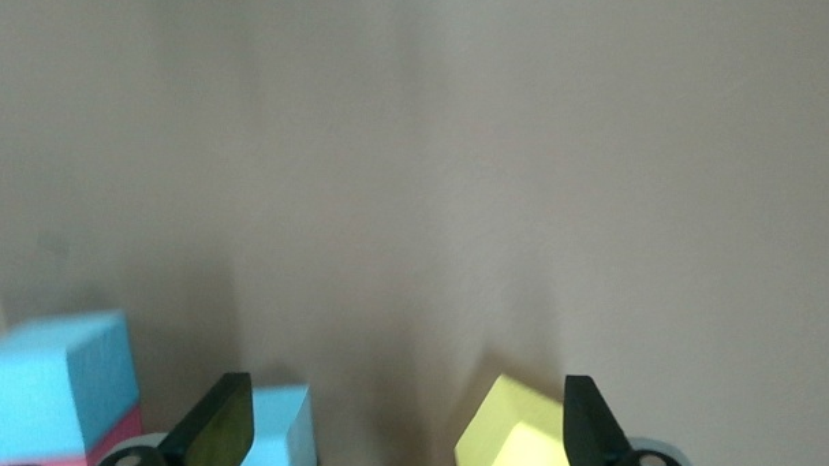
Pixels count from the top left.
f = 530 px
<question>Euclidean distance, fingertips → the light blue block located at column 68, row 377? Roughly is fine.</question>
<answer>Looks like 0.23 m.</answer>
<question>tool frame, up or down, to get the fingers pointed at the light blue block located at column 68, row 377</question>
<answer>Move down.</answer>
